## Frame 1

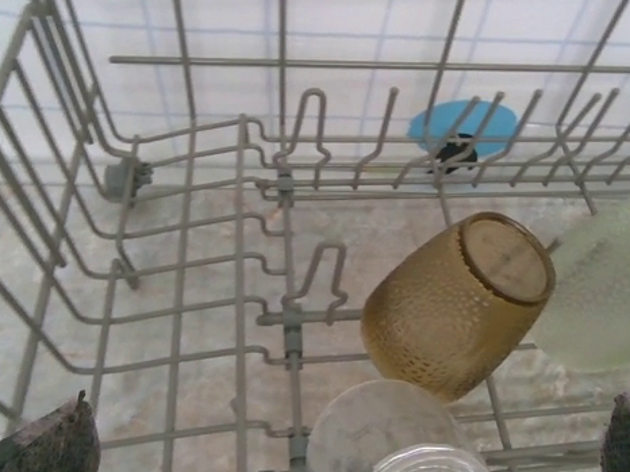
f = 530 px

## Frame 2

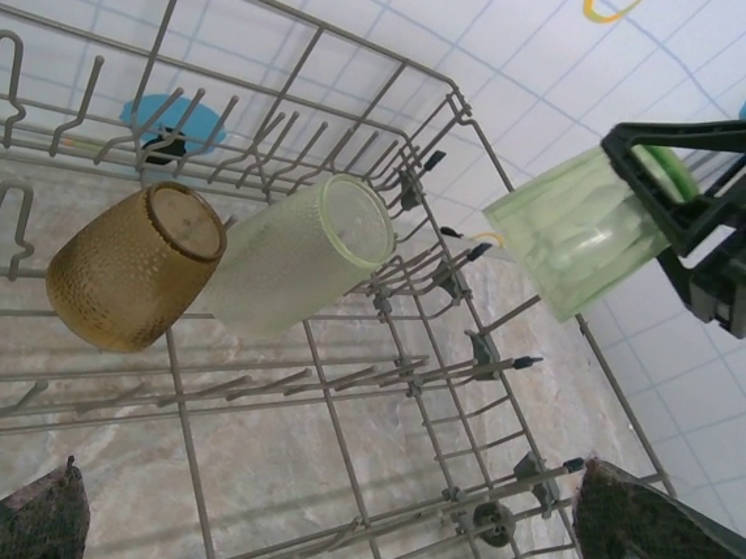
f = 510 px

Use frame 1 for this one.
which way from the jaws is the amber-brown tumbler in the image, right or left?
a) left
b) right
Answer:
b) right
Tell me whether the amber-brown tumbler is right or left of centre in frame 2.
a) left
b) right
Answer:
a) left
